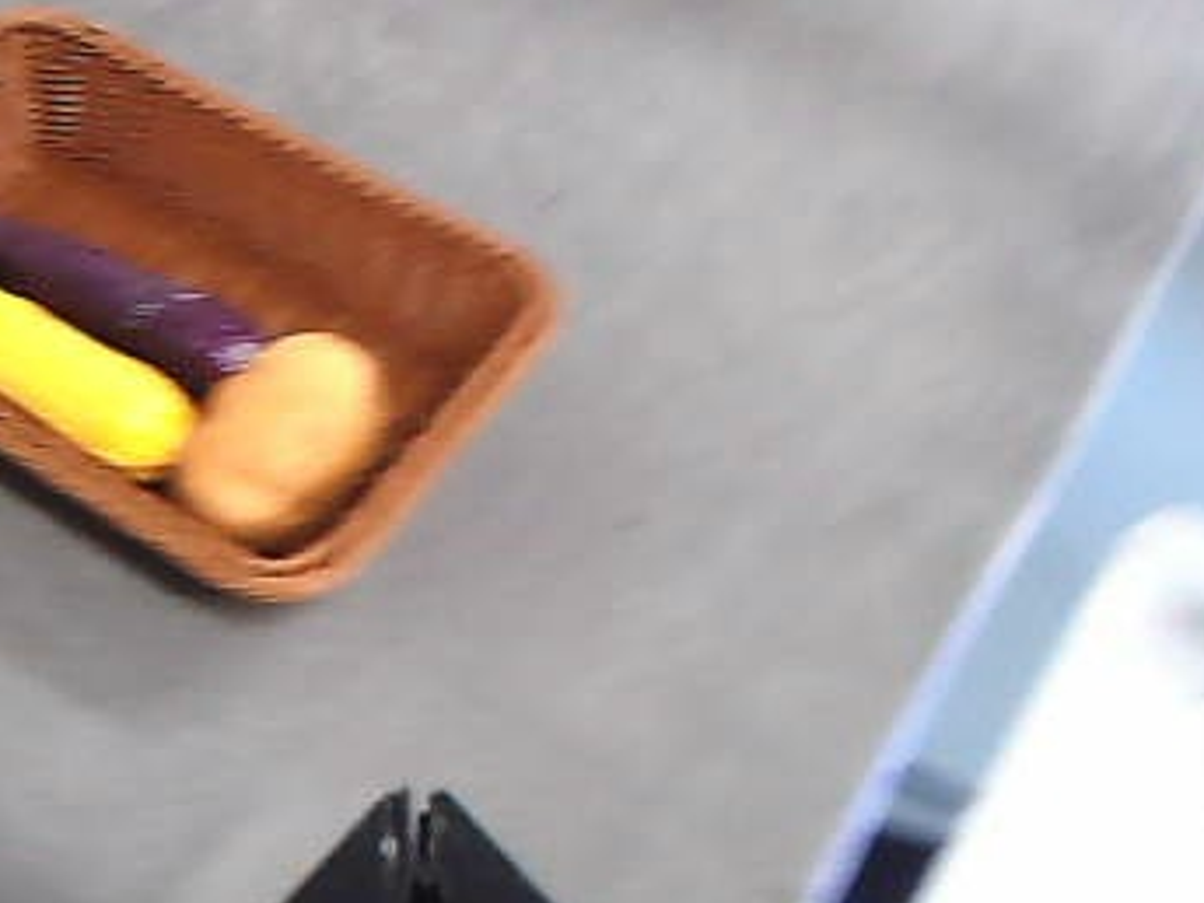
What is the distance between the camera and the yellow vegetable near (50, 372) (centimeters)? Somewhere near 60.1 centimeters.
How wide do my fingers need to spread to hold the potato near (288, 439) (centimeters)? Somewhere near 6.0 centimeters.
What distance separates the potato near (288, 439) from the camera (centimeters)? It's 57.9 centimeters away.
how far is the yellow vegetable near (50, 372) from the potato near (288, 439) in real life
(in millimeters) About 98 millimeters.
